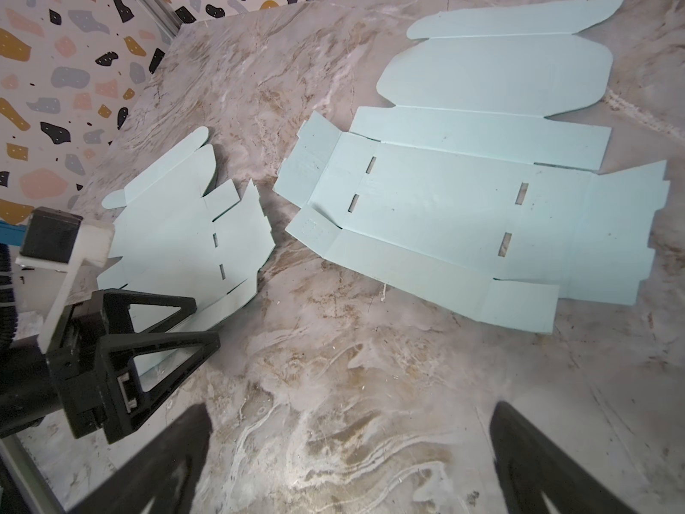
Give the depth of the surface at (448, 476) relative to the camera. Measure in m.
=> About 0.193 m.
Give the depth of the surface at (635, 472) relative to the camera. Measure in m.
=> About 0.160 m.
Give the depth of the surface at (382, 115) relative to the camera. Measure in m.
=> About 0.316 m.
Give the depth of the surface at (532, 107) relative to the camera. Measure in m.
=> About 0.251 m.
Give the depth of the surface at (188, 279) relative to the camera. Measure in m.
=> About 0.356 m.
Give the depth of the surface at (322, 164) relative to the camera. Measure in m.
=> About 0.312 m.
